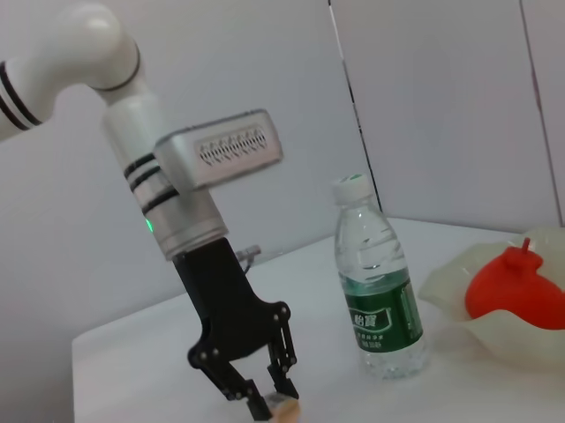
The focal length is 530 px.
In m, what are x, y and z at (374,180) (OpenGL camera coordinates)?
(0.167, 0.063, -1.034)

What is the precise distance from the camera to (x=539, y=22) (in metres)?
0.615

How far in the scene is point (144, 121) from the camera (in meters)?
0.414

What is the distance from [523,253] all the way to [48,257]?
69.0 centimetres

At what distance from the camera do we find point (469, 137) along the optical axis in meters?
0.776

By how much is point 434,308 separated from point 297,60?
54.5 cm

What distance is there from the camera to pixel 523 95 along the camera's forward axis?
67.0 cm

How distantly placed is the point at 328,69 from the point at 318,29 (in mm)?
71

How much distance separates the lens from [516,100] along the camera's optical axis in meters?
0.682

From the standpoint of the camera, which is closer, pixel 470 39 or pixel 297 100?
pixel 470 39

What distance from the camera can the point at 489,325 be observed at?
0.411 m

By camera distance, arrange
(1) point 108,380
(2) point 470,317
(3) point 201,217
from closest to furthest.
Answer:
1. (3) point 201,217
2. (2) point 470,317
3. (1) point 108,380

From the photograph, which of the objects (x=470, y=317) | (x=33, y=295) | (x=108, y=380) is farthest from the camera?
(x=33, y=295)

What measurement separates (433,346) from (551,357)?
119mm

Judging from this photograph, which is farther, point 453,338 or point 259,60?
point 259,60

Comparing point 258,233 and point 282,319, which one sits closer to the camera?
point 282,319

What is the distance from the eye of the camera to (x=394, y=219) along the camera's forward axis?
1.003m

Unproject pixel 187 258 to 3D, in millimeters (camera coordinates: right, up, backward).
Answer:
(-74, -34, -392)

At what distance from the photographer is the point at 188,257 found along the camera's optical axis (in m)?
0.393

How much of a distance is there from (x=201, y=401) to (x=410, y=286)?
233 mm

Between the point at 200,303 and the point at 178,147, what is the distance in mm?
116

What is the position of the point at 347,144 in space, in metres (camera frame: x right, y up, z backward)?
(0.111, 0.128, -1.007)

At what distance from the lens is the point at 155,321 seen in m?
0.804
